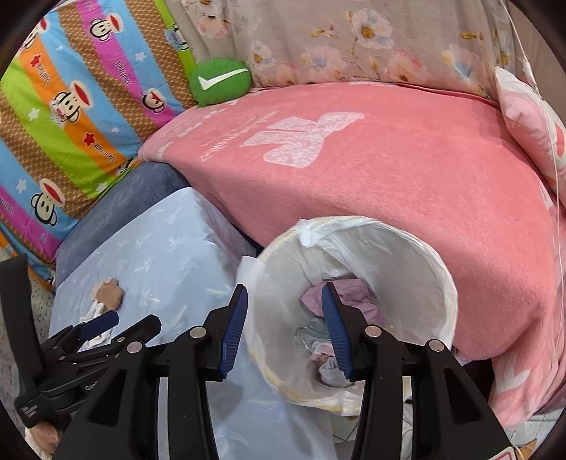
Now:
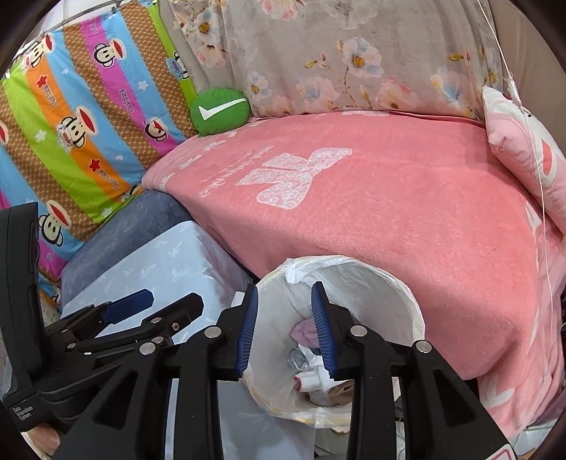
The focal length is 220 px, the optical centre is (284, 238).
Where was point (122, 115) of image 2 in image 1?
[119, 87]
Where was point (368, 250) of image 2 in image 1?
[392, 210]
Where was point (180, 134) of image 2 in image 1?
[179, 105]
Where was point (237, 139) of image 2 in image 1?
[239, 106]
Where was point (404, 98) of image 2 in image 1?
[415, 71]
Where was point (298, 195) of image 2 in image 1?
[309, 154]
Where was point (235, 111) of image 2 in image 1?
[236, 81]
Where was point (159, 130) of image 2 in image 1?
[157, 101]
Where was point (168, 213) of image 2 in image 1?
[165, 183]
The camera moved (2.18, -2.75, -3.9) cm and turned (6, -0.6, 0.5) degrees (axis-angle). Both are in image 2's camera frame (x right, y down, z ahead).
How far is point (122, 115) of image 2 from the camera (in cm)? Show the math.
Same point in image 1: (119, 87)
Lens distortion: too large to triangulate
Depth by eye: about 73.4 cm
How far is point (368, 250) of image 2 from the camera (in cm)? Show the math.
Same point in image 1: (392, 210)
Lens distortion: too large to triangulate
Depth by eye: about 29.6 cm
